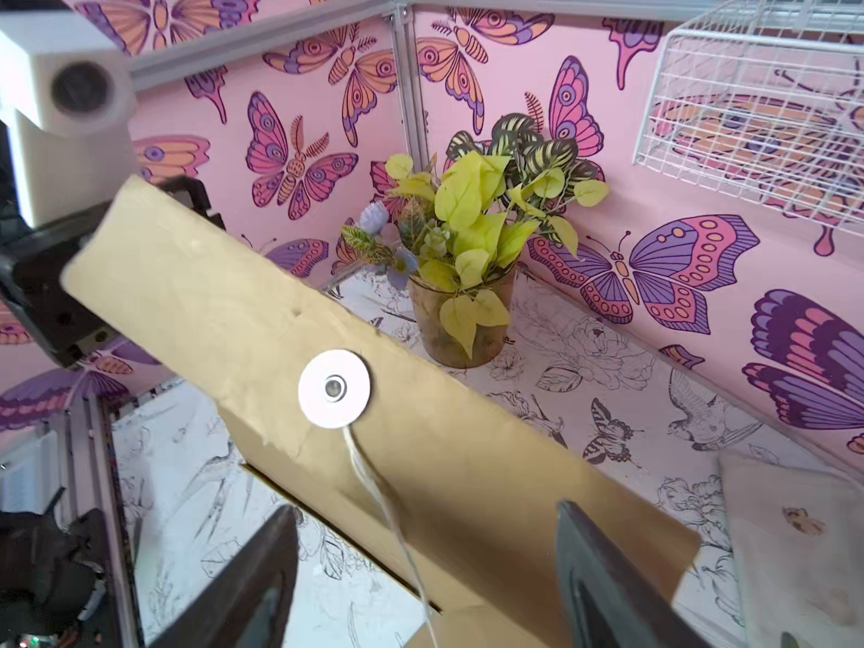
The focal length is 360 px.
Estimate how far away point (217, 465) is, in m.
0.520
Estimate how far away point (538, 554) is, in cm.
10.9
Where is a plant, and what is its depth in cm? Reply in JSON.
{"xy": [471, 214], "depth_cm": 41.4}
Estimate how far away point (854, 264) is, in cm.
35.2
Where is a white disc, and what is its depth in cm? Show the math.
Position in the image: (334, 376)
Opposite edges: (298, 389), (370, 389)
Span in the image = 370 - 298 = 72 px
True span ≈ 2.5 cm
Depth = focal length · true span / span in the image = 360 · 2.5 / 72 = 12.5 cm
